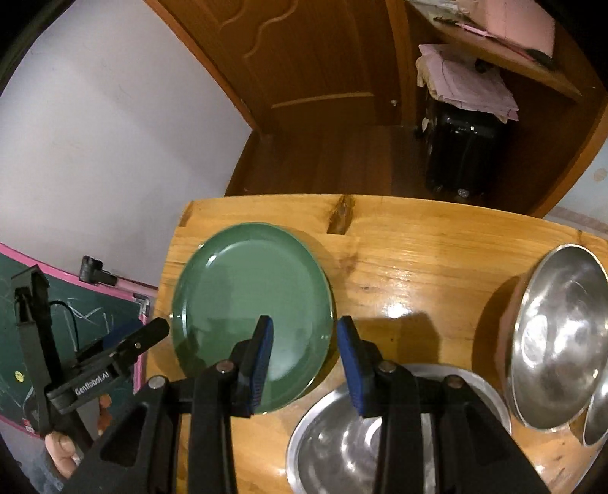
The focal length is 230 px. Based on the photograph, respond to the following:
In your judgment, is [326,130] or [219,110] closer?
[219,110]

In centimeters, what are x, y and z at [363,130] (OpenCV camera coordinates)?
(29.8, -67.1, 103.4)

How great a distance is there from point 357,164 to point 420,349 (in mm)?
990

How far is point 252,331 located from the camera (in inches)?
8.01

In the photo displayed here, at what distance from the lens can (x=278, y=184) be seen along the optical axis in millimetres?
1109

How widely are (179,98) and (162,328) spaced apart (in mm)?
1015

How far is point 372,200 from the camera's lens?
20.5 cm

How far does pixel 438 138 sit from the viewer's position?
0.57 metres

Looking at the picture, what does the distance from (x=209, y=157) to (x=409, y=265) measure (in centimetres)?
107.8

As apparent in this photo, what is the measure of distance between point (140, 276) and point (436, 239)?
3.028ft

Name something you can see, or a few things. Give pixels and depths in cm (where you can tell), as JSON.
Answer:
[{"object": "pink-framed chalkboard", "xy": [80, 315]}, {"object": "black appliance", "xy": [460, 148], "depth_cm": 54.0}, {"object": "steel bowl", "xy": [342, 445], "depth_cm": 13.9}, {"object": "wooden door", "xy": [315, 68], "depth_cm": 76.9}]

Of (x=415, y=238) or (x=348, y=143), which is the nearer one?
(x=415, y=238)

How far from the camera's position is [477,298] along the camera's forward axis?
149 millimetres

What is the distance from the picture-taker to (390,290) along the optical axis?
17.8cm

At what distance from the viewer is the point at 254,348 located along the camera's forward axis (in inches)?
3.58

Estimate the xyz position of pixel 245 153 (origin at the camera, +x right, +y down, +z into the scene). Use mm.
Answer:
(-335, -608, 1183)

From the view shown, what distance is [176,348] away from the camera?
0.692ft

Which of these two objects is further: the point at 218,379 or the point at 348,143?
the point at 348,143
